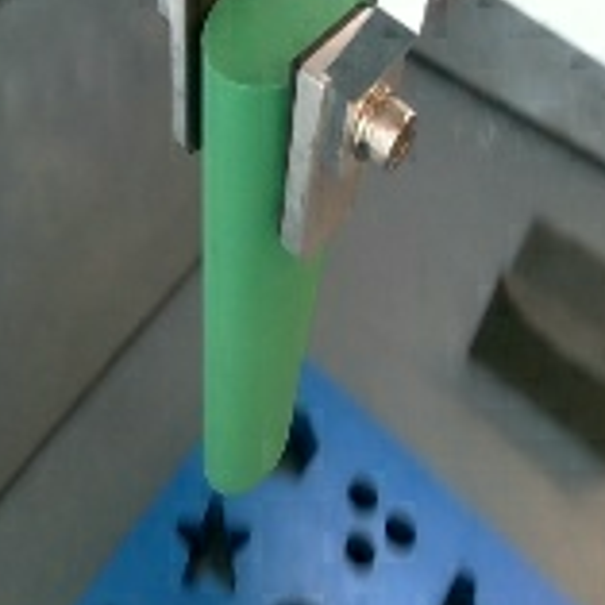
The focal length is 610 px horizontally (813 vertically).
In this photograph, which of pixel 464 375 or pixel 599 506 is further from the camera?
pixel 464 375

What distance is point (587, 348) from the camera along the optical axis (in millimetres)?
505

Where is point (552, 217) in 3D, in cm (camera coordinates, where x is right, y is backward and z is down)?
(22.4, -57.8, -5.8)

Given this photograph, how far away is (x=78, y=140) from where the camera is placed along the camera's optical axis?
1.442 feet

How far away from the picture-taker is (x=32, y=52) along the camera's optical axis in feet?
1.36

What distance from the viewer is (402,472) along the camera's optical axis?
0.39 metres

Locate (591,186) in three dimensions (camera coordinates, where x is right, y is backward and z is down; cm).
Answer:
(26.7, -60.1, -8.2)

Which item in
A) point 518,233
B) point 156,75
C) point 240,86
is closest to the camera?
point 240,86

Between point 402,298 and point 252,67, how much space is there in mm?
412

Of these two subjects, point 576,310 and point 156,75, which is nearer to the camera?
point 156,75

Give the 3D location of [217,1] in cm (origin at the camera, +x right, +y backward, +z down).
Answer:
(-1.9, -13.5, -5.1)

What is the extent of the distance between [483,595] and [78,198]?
0.34 metres

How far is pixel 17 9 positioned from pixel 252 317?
34.7cm

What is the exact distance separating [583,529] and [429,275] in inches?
7.21

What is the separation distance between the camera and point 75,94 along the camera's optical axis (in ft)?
1.43

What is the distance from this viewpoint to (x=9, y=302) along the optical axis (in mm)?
406

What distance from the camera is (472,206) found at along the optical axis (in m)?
0.58

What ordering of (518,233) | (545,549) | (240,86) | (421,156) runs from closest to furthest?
(240,86), (545,549), (518,233), (421,156)

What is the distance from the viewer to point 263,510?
0.37 metres

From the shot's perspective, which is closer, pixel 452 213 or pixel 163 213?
pixel 163 213

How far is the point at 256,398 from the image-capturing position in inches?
7.68

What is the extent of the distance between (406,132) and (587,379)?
1.217ft

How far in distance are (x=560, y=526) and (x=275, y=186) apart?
382mm
